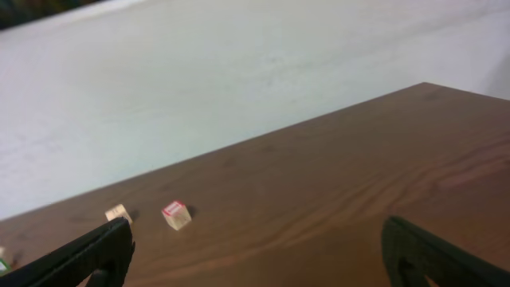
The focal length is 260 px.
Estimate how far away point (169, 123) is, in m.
0.618
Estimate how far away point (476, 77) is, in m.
0.682
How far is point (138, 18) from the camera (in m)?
0.536
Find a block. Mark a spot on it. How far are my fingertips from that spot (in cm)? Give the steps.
Where the fingertips would meet: pixel (252, 237), depth ≈ 9.5 cm
Block: pixel (176, 214), depth ≈ 40.2 cm
Ahead = object depth - fingertip depth = 40.2 - 9.5 = 30.7 cm
Right of the fingertips ≈ -11.8 cm
Down from the fingertips ≈ 7.7 cm
Distance = √(ahead² + right² + down²) = √(30.7² + (-11.8)² + 7.7²) = 33.8 cm
